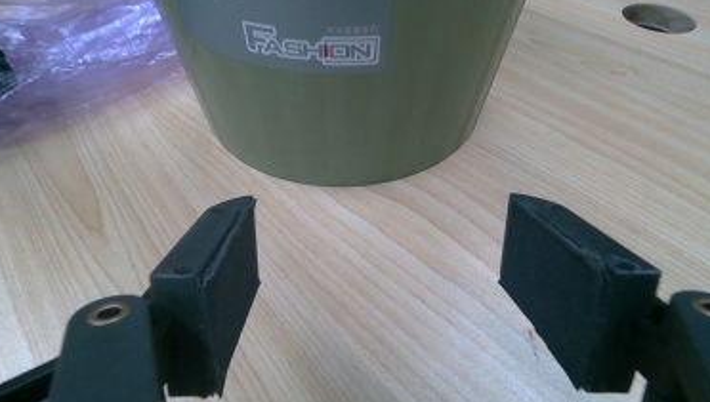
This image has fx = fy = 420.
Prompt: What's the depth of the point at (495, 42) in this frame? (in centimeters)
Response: 17

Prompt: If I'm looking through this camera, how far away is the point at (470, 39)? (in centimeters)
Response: 15

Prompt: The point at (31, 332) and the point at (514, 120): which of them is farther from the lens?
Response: point at (514, 120)

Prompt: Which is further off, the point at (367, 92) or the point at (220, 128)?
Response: point at (220, 128)

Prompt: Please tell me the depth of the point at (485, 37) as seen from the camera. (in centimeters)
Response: 16

